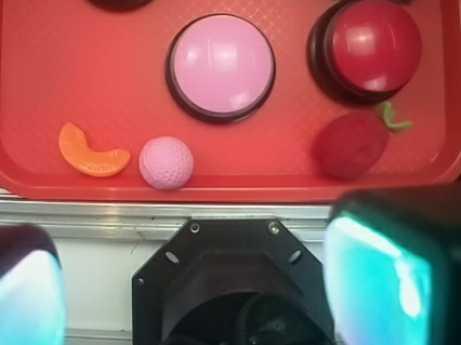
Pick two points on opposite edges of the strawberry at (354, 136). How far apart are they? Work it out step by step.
Actual span ≈ 4.1 cm
Endpoints: (337, 119), (378, 160)
Span in pixels = √((378 - 337)² + (160 - 119)²) = 58 px
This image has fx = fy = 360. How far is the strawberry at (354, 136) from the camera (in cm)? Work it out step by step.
Distance = focal length · actual span / span in pixels = 360 · 4.1 / 58 = 25.4 cm
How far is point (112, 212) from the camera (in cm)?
28.2
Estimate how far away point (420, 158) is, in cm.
29.2
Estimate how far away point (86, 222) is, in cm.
28.2
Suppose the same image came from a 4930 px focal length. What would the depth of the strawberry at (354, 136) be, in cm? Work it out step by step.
Distance = focal length · actual span / span in pixels = 4930 · 4.1 / 58 = 348.5 cm
